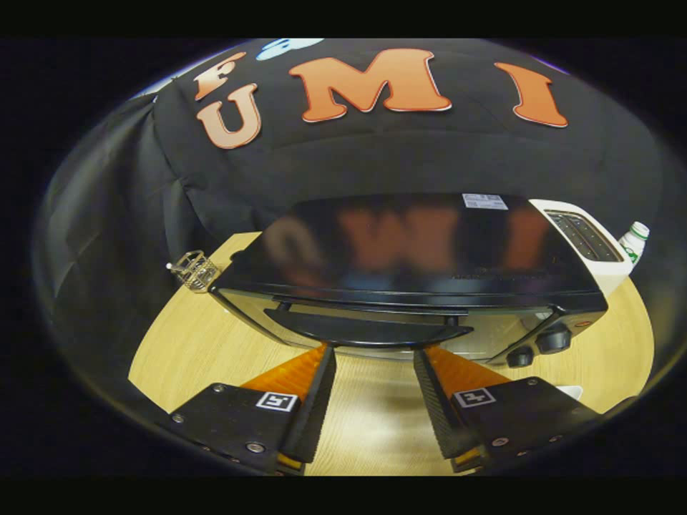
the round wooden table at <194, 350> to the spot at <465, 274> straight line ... 491 millimeters
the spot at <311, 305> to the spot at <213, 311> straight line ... 424 millimeters
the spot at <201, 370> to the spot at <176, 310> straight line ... 273 millimeters
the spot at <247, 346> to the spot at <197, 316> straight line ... 207 millimeters
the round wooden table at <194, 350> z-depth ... 367 millimeters
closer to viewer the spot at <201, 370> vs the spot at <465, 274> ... the spot at <465, 274>
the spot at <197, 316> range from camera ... 462 millimeters
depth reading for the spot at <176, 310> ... 502 millimeters
